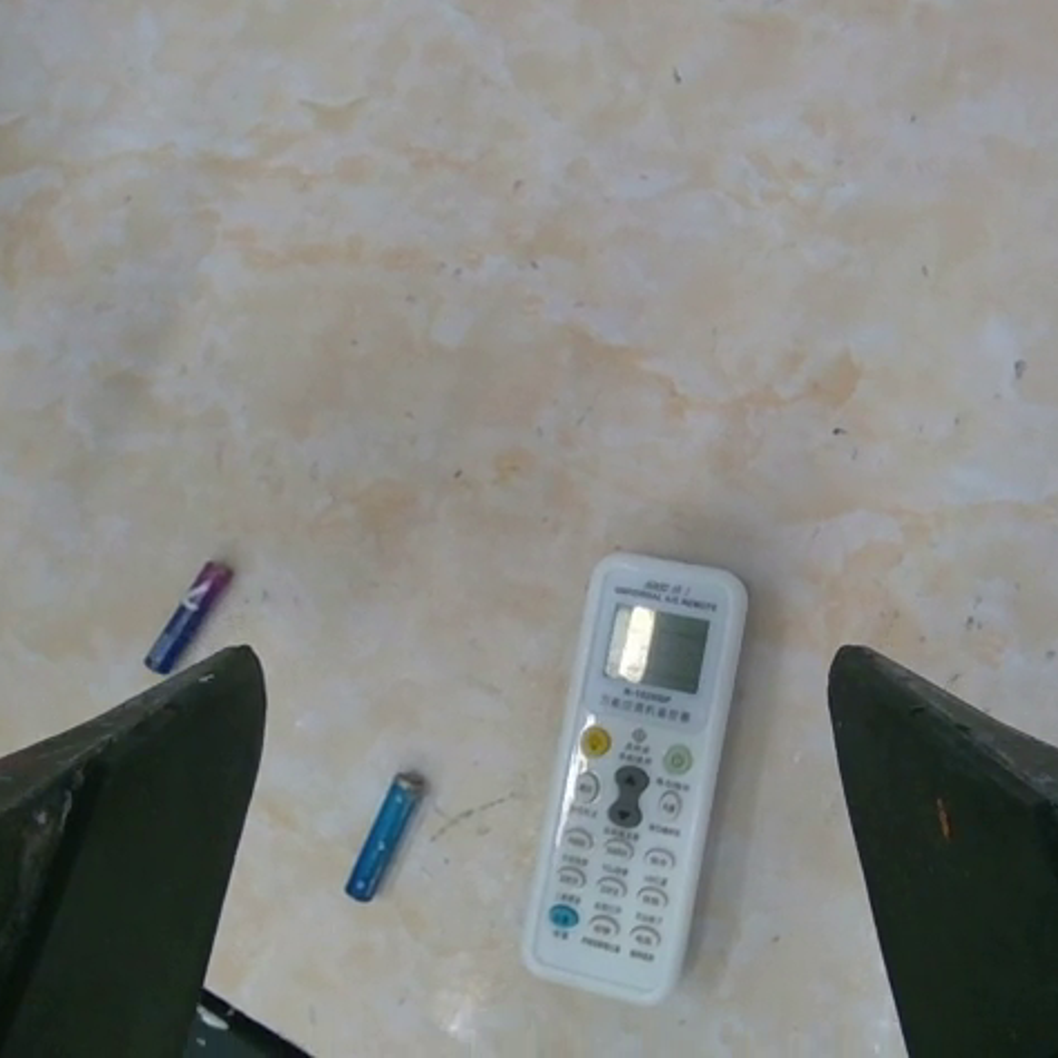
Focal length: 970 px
[request] the remote, width
A: 16.4 centimeters
B: 2.5 centimeters
C: 4.7 centimeters
D: 8.8 centimeters
[reply] C: 4.7 centimeters
[request] the depth at the blue battery at (402, 791)?
A: 145.7 centimeters
B: 68.0 centimeters
C: 31.7 centimeters
[reply] C: 31.7 centimeters
[request] I need the length of the remote.
A: 32.9 centimeters
B: 13.0 centimeters
C: 52.2 centimeters
D: 20.7 centimeters
[reply] B: 13.0 centimeters
